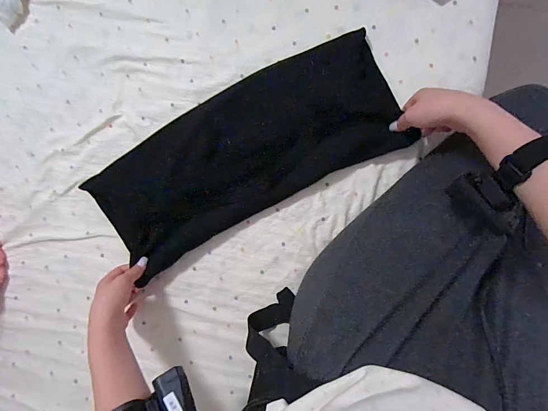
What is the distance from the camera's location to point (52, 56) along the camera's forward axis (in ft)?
1.89

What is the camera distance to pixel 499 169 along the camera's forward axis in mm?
313

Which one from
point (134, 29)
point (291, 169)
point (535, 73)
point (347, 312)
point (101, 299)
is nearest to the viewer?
point (347, 312)

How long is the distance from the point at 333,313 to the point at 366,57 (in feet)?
1.22

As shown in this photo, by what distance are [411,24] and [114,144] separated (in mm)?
511

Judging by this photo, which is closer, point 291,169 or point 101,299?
point 101,299

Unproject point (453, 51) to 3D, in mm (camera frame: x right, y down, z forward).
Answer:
(262, -225, 472)

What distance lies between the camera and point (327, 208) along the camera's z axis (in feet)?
1.66

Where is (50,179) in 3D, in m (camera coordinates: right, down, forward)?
(-0.393, -0.046, 0.566)

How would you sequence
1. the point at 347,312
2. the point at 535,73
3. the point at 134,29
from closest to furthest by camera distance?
1. the point at 347,312
2. the point at 134,29
3. the point at 535,73

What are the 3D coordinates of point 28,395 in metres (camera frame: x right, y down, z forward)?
(-0.422, 0.327, 0.555)

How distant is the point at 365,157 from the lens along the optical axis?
0.49m

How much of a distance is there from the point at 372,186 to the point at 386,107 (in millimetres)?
118

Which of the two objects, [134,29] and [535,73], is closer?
[134,29]

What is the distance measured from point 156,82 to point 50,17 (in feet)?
0.81

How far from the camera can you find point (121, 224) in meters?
0.53

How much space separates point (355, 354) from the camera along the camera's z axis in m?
0.33

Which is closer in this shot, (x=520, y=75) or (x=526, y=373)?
(x=526, y=373)

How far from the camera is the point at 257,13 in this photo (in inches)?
20.81

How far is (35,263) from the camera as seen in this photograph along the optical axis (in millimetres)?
566

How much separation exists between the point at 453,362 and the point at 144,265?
16.79 inches

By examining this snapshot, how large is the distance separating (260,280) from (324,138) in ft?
0.80

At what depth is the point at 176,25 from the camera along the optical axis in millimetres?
545
